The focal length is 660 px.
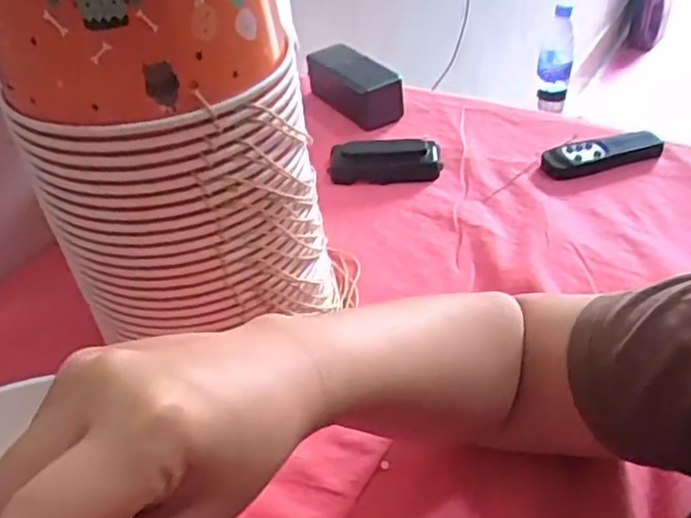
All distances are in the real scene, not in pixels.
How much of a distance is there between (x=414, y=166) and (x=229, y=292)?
1.014ft

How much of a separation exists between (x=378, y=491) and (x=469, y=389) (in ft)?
0.327

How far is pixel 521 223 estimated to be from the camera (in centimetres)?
57.3

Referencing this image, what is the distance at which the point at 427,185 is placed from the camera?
2.085 feet

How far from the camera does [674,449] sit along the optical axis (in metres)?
0.322

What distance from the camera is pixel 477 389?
342 millimetres

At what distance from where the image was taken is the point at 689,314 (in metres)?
0.301

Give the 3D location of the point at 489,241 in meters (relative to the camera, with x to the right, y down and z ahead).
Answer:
(0.122, -0.015, 0.559)

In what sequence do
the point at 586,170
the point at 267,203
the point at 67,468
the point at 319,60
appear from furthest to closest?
the point at 319,60, the point at 586,170, the point at 267,203, the point at 67,468

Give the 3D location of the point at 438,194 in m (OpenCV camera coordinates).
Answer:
(0.088, -0.061, 0.623)

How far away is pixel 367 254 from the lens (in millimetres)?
563

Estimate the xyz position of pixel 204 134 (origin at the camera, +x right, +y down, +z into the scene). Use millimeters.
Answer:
(-68, -61, 321)

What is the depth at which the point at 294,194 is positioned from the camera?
388 mm

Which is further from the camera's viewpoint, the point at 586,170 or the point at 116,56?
the point at 586,170

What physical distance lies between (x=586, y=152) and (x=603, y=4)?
2291mm

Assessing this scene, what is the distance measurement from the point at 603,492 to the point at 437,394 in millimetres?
140

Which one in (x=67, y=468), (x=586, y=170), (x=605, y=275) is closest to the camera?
(x=67, y=468)

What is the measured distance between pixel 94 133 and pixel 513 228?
371 millimetres

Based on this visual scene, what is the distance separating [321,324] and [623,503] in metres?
0.226

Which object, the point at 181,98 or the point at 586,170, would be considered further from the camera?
the point at 586,170

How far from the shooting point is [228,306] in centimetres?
39.2

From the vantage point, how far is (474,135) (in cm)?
71.1
